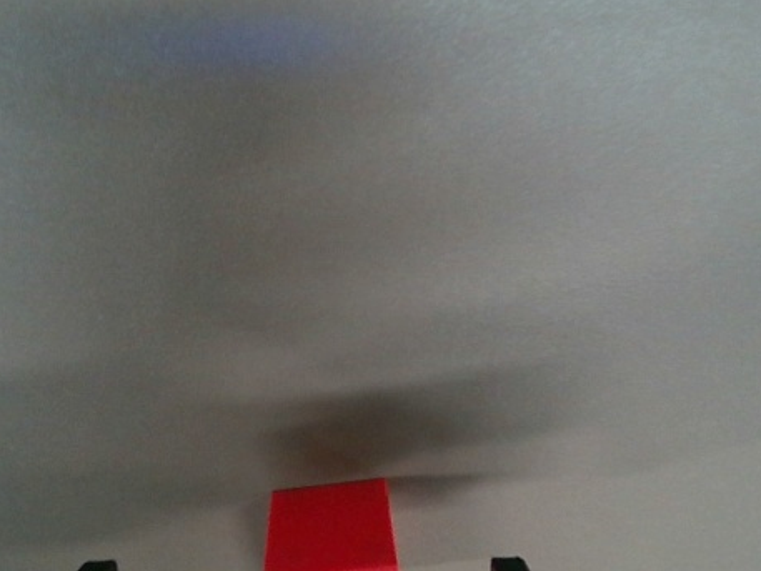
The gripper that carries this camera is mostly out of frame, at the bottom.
> What is the lateral distance, with direction, from the gripper tips to the red cube (cm)? Positive means right.
0.6
> I'd like to know the vertical offset, gripper frame, from my fingers' line to the red cube. Give it in cm. Count down as positive.
0.2
> Let me know the depth of the red cube. Give it in cm.
16.8
